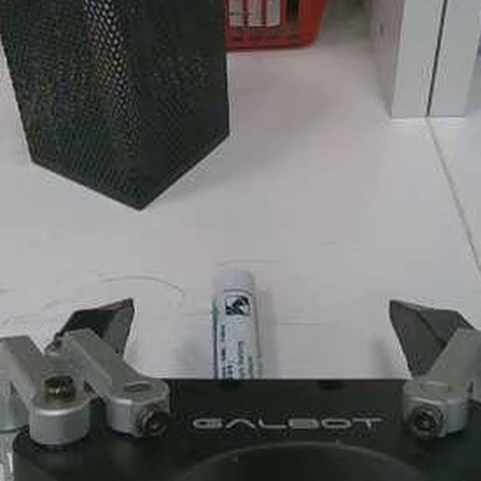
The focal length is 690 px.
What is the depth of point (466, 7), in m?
0.314
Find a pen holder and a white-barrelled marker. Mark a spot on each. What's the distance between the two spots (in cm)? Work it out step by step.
Pen holder: pixel (111, 53), depth ≈ 25.9 cm
White-barrelled marker: pixel (235, 324), depth ≈ 22.8 cm
Difference in the image plane ≈ 10.6 cm
Depth difference = 25.9 - 22.8 = 3.1 cm
Straight-line distance = √(difference in the image plane² + depth difference²) = √(10.6² + 3.1²) = 11.0 cm
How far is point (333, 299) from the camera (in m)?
0.256
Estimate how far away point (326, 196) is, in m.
0.304
